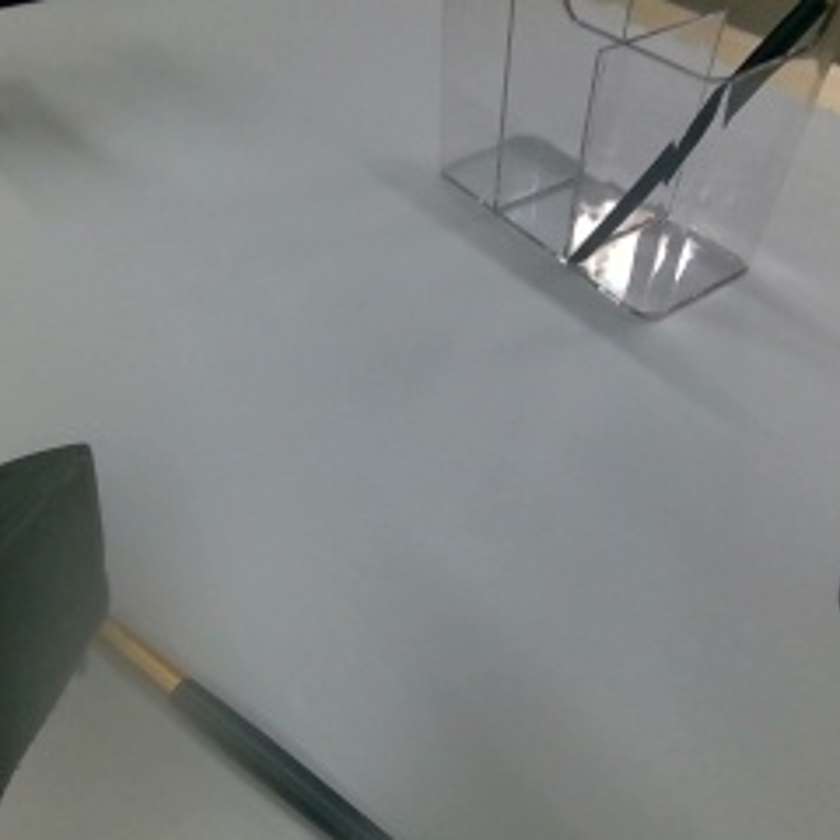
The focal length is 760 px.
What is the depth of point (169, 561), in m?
0.205
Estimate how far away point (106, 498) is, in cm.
21.9
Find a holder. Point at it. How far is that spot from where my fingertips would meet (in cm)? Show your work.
Where the fingertips would meet: at (461, 463), depth ≈ 11.2 cm
Holder: at (596, 89), depth ≈ 23.7 cm
Forward = object depth - fingertip depth = 23.7 - 11.2 = 12.5 cm
Right of the fingertips ≈ 5.2 cm
Down from the fingertips ≈ -10.9 cm
Distance = sqrt(forward^2 + right^2 + down^2) = sqrt(12.5^2 + 5.2^2 + (-10.9)^2) = 17.4 cm
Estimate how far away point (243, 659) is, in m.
0.186
